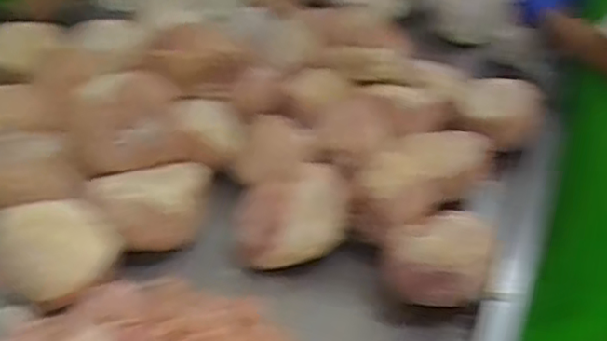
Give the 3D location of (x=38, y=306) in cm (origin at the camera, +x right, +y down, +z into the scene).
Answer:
(-29.0, 14.9, 67.6)

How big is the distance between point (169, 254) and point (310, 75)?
0.45 metres

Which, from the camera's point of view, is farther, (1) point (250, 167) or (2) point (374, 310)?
(1) point (250, 167)

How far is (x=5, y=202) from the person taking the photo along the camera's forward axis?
2.483ft

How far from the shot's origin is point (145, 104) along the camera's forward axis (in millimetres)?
787

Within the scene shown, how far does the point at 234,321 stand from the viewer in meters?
0.66

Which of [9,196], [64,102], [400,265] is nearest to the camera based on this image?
[400,265]

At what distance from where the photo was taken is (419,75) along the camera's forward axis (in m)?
0.96

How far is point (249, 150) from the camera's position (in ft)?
3.31

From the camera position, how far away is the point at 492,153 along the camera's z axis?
90.8cm

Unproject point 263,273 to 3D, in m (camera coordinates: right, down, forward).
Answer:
(-0.049, 0.128, 0.768)

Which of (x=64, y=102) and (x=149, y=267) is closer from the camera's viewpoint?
(x=149, y=267)

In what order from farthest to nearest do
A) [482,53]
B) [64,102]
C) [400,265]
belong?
[482,53] → [64,102] → [400,265]

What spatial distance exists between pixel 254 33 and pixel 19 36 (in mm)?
425

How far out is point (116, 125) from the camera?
2.528 ft

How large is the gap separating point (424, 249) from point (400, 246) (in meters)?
0.03

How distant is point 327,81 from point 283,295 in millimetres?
440

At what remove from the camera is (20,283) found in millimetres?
686

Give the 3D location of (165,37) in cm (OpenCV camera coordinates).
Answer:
(-24.5, -23.5, 109.4)

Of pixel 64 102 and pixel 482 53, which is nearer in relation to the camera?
pixel 64 102

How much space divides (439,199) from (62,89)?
542 mm

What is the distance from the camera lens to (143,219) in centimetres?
75.5

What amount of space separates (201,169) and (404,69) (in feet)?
1.18
